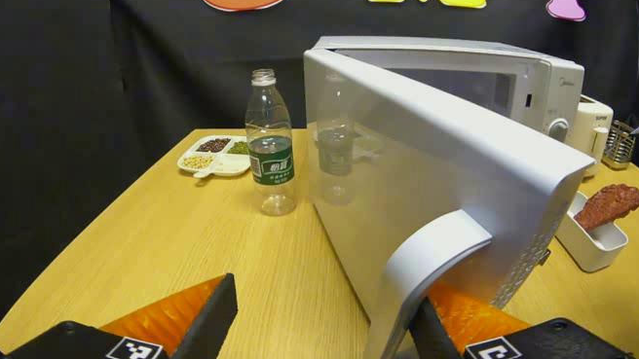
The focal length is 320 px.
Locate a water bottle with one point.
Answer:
(272,146)

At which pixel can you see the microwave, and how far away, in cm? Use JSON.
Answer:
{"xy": [480, 78], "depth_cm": 42.5}

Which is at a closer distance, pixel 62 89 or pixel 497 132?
pixel 497 132

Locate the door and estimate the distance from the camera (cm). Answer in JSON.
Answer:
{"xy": [423, 171], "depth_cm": 14.6}

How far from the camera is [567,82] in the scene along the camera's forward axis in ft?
1.02

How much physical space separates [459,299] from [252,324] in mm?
217

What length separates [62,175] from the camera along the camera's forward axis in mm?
582

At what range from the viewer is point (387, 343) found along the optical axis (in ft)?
0.44

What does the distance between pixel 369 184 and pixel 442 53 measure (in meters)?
0.24

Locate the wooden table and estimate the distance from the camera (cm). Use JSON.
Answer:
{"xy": [159, 247], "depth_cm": 35.4}

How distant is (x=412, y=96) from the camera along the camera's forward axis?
0.493 ft

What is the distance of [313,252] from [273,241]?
53mm

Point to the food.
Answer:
(606,203)

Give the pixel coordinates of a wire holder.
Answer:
(621, 141)

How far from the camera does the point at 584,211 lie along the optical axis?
12.17 inches

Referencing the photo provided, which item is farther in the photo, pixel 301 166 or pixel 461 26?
pixel 461 26

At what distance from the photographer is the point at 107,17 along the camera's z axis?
557mm

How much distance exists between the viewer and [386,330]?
0.13m

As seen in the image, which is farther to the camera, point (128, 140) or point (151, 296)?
point (128, 140)

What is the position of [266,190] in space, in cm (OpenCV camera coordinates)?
(-7.0, 1.7, 41.0)

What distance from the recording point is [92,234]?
358mm

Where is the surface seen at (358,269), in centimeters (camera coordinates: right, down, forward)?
(3.5, 9.3, 26.9)

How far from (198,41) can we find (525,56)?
71.5cm
